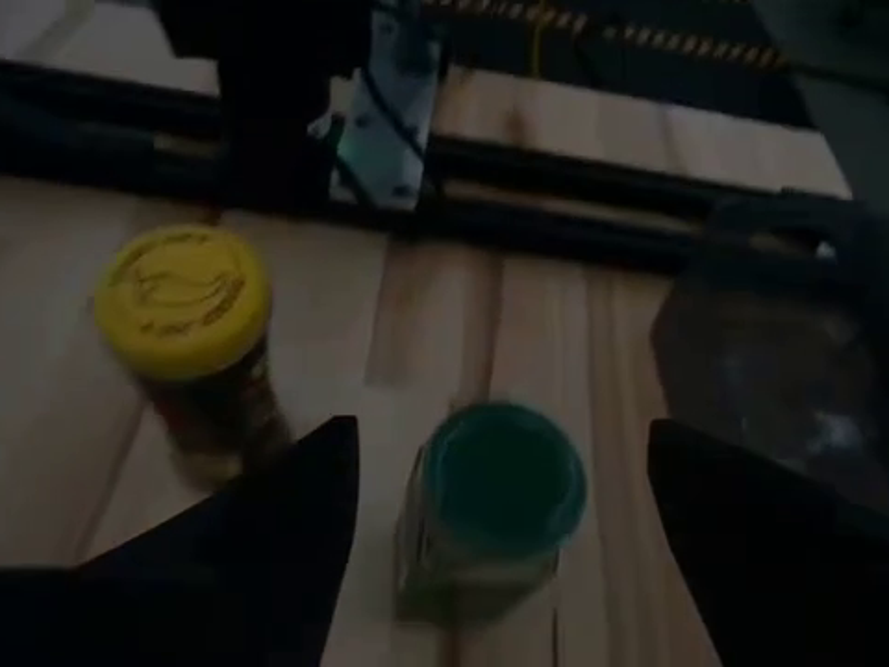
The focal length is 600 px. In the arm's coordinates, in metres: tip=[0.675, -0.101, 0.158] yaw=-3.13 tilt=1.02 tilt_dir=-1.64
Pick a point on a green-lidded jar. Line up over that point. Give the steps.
Green-lidded jar: pixel (497, 486)
Going straight down, the gripper lands at: (467, 536)
Error right in the picture ≈ 0.007 m
Error up in the picture ≈ 0.013 m
Picture right, in the arm's axes = (cos(yaw), sin(yaw)) = (cos(-3.13), sin(-3.13)) = (-1.000, -0.012)
Picture up, in the arm's axes = (-sin(yaw), cos(yaw)) = (0.012, -1.000)
Move = error right × picture right + error up × picture up = 0.007 × (-1.000, -0.012) + 0.013 × (0.012, -1.000) = (-0.007, -0.013) m
New position = tip + move = (0.675, -0.101) + (-0.007, -0.013) = (0.668, -0.114) m
Length of the move = √((-0.007)² + (-0.013)²) = 0.015 m
Already lined up (within 0.02 m)? 0.015 < 0.02, so yes
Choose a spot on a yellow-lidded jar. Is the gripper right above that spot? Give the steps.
Yellow-lidded jar: pixel (193, 321)
Going straight down, the gripper lands at: (467, 536)
Error right in the picture ≈ -0.078 m
Error up in the picture ≈ 0.053 m
Picture right, in the arm's axes = (cos(yaw), sin(yaw)) = (cos(-3.13), sin(-3.13)) = (-1.000, -0.012)
Picture up, in the arm's axes = (-sin(yaw), cos(yaw)) = (0.012, -1.000)
Move = error right × picture right + error up × picture up = -0.078 × (-1.000, -0.012) + 0.053 × (0.012, -1.000) = (0.079, -0.052) m
New position = tip + move = (0.675, -0.101) + (0.079, -0.052) = (0.754, -0.153) m
Length of the move = √(0.079² + (-0.052)²) = 0.095 m
Lined up (within 0.02 m)? 0.095 ≥ 0.02, so no
